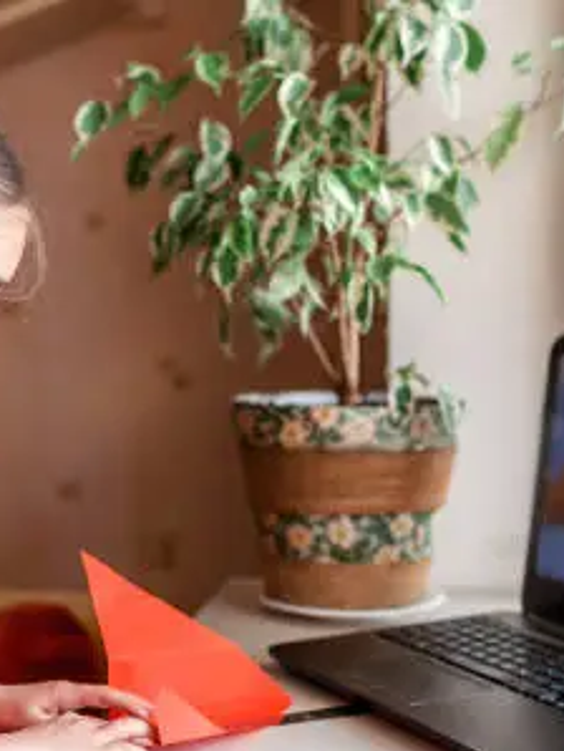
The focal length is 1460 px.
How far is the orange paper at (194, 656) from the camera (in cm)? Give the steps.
Opposite edges: (84, 572), (291, 701)
Real size ≈ 17.9 cm
Size in the image = √((291 - 84)² + (701 - 572)²) = 244 px
Depth = focal length × real size / size in the image = 1460 × 17.9 / 244 = 107.1 cm
